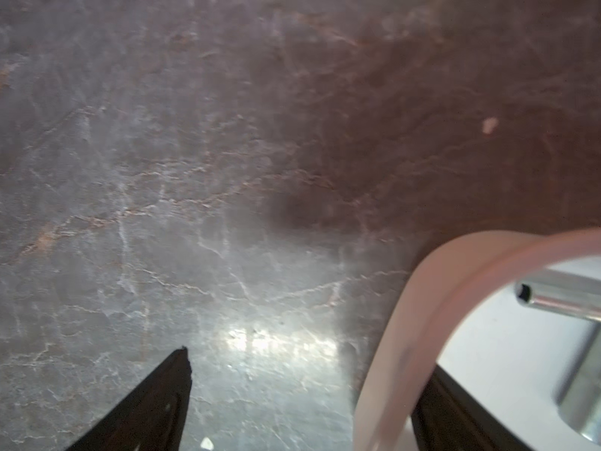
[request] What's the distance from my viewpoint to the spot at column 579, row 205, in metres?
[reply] The spot at column 579, row 205 sits about 0.119 metres away.
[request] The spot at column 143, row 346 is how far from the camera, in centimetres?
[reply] Around 16.6 centimetres.
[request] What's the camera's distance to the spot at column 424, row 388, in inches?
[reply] It's about 3.2 inches away.
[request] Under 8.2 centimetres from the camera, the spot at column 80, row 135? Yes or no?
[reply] no
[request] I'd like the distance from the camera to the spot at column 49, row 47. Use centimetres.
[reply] I'd say 14.7 centimetres.
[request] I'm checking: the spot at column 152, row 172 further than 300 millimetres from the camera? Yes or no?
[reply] no
